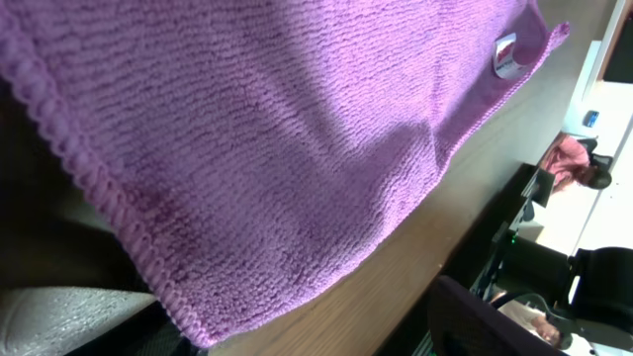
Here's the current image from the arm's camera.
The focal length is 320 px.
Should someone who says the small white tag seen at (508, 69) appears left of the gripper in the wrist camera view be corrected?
Yes.

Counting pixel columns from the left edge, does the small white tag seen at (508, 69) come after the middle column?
Yes.

